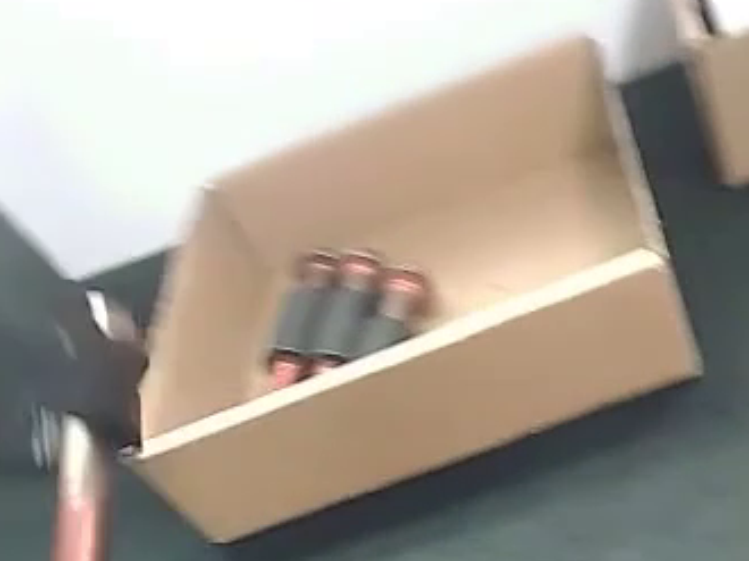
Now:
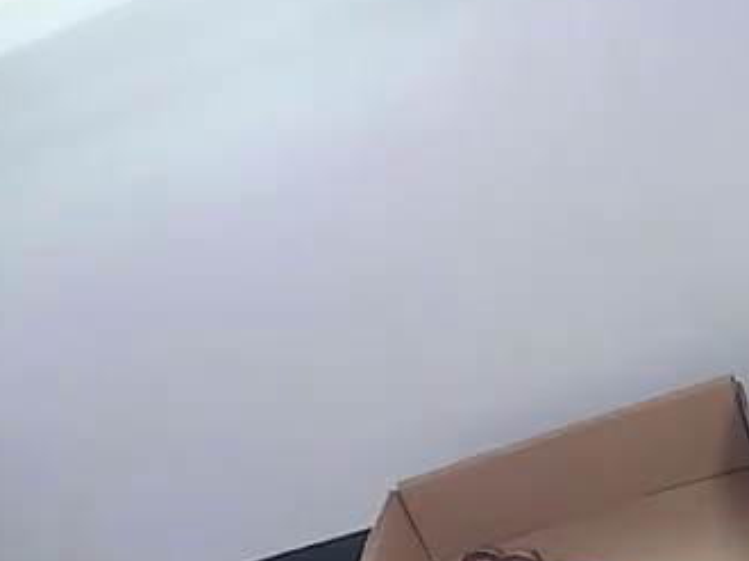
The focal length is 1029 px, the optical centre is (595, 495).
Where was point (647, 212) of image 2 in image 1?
out of view
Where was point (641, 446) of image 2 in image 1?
[490, 123]
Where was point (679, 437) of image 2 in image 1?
[533, 110]
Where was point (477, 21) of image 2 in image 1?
out of view
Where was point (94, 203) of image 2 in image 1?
out of view
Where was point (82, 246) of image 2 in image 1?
out of view
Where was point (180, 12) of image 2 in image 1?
out of view
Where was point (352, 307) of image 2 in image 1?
out of view
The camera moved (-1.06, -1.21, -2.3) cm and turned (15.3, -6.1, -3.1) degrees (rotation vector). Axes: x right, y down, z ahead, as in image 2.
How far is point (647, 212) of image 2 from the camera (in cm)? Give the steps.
In image 1: out of view, so can't triangulate
Estimated depth ≈ 43.9 cm
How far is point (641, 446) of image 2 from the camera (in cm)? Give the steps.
In image 1: (490, 123)
Lens distortion: small
With the camera's turn undone = (490, 123) rotated by (-15.3, 6.1, 3.1) degrees = (615, 412)
Shift in y = 412 - 446 = -34 px
Pixels from centre = 412 - 495 = -83 px
Depth = (focal length · move down - pixels from centre · move ahead) / shift = (1029 · (-1.21) - (-83) · (-2.3)) / (-34) = (-1245.09 - 190.9) / (-34) = -1435.99 / (-34) = 42.2 cm
